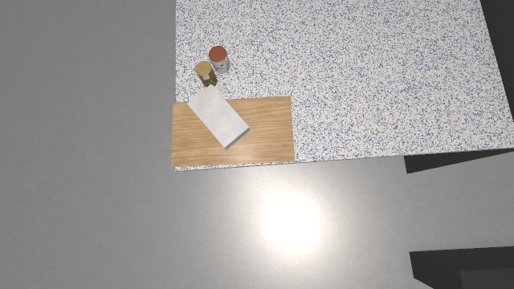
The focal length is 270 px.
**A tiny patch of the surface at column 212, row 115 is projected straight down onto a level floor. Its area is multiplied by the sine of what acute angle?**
90°

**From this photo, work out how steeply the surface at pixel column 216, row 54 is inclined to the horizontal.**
0°

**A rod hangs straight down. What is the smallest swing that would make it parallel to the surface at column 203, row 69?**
89°

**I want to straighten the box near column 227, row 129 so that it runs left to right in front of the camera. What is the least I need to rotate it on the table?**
50°

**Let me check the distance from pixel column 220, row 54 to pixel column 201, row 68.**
4 inches

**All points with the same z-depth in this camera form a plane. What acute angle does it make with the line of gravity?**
77°

